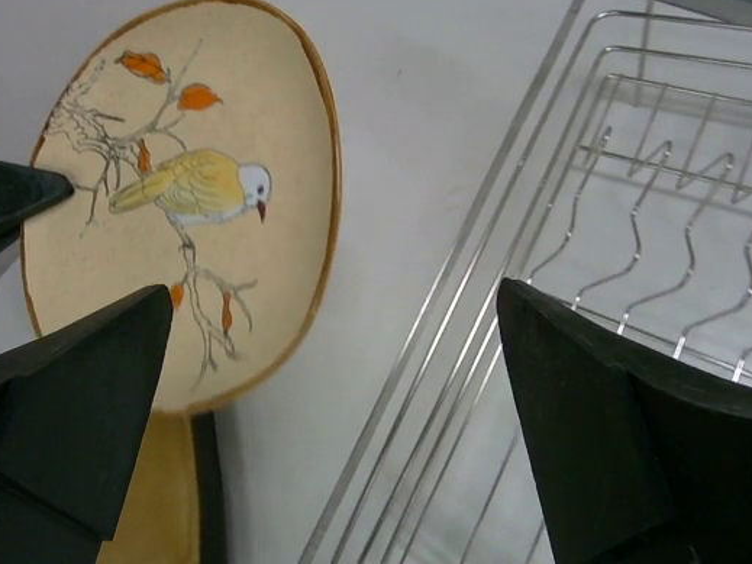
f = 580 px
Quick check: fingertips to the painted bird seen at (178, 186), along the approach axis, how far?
11.1 centimeters
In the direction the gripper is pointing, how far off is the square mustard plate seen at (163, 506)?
2.5 centimeters
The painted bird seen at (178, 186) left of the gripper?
Yes
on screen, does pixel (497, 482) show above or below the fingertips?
Below
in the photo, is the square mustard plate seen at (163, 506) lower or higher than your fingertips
Lower
